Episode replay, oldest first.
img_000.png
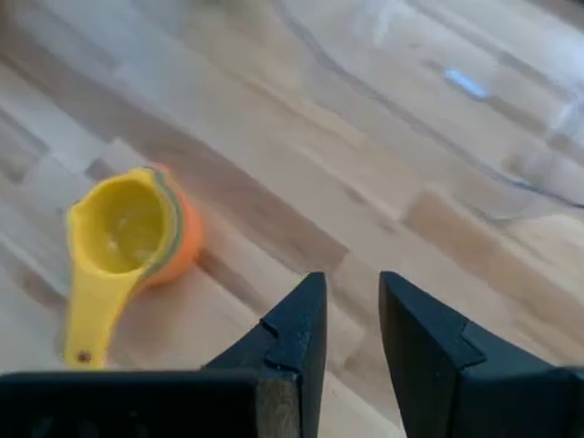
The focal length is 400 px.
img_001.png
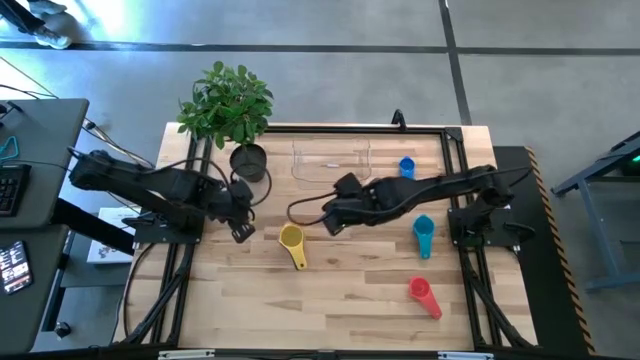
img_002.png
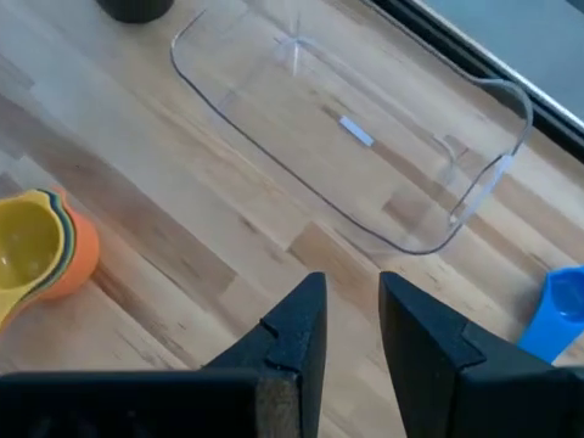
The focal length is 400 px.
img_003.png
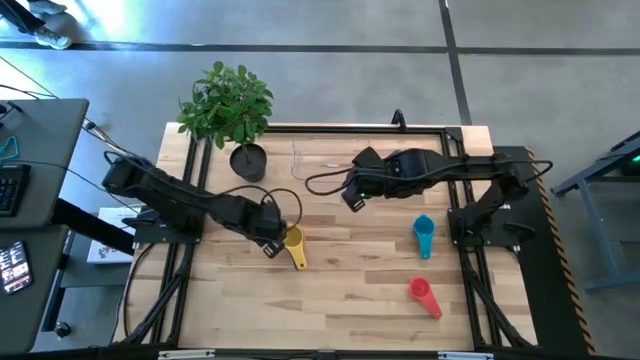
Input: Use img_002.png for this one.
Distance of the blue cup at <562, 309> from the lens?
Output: Roughly 35.0 centimetres from the viewpoint.
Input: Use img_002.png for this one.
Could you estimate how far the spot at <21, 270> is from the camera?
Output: I'd estimate 33.3 centimetres.
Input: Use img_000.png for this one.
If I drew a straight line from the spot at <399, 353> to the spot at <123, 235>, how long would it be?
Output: It's about 27.5 centimetres.
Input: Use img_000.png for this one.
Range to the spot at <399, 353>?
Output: 8.6 centimetres, roughly.
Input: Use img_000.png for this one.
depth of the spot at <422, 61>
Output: About 35.7 centimetres.
